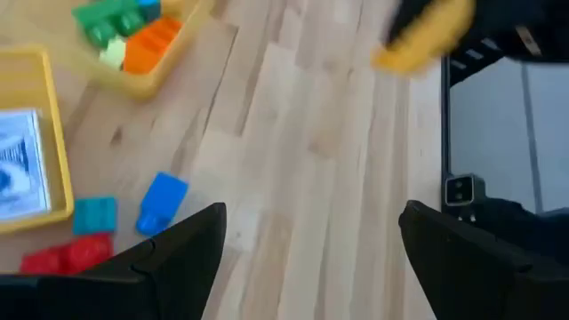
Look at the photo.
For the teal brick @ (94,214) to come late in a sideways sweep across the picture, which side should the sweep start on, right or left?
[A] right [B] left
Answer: [A]
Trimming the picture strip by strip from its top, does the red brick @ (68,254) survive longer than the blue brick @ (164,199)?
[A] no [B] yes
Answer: [B]
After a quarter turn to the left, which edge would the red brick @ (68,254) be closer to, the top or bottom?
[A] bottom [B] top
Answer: [A]
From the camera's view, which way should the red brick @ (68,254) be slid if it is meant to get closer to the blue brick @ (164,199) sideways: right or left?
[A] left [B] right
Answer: [B]
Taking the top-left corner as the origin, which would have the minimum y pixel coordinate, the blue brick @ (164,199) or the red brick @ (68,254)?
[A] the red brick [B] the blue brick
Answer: [B]
